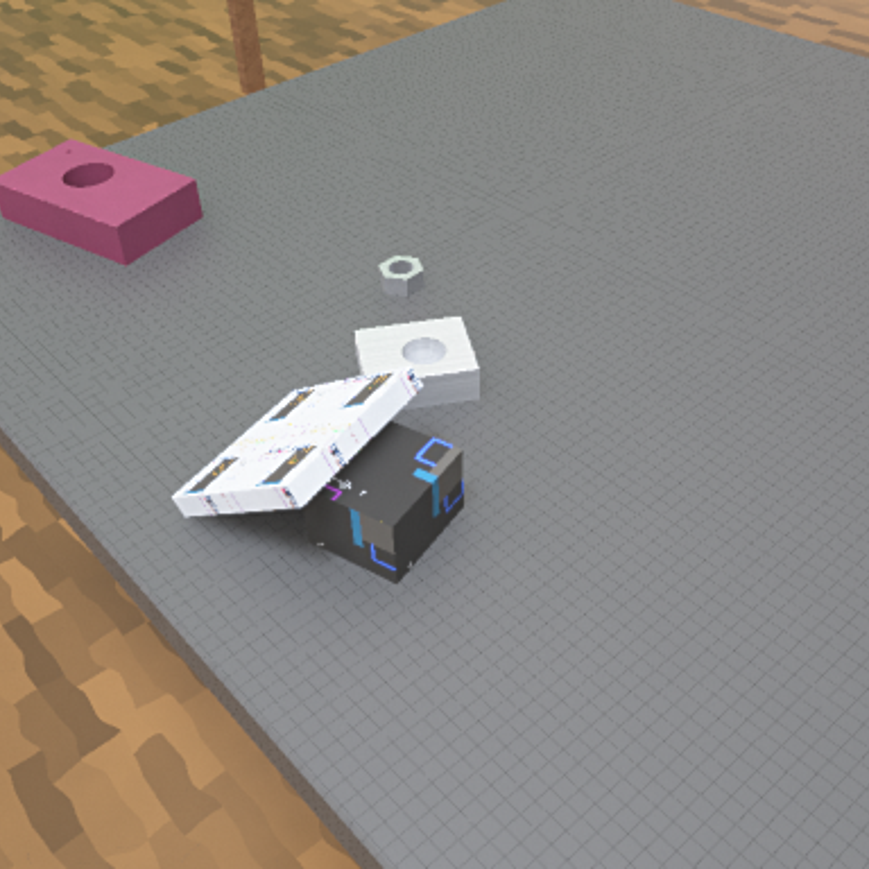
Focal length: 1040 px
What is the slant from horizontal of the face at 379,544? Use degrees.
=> 90
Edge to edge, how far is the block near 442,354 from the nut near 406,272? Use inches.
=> 2.3
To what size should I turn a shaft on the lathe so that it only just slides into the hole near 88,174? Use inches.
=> 1.5
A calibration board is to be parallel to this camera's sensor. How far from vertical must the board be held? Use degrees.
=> 41
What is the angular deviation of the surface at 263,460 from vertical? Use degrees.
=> 59
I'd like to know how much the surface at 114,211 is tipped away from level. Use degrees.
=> 1
